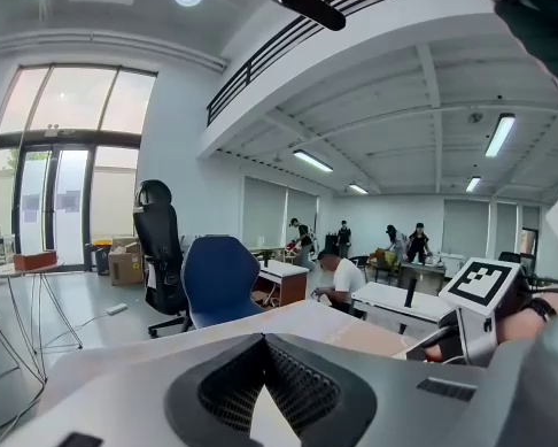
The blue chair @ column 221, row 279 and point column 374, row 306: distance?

Roughly 3.1 ft.

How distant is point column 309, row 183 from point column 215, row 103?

Around 12.2 ft, point to point.

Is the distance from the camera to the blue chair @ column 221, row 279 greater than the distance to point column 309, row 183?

no

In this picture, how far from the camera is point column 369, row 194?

18.0 ft, roughly.

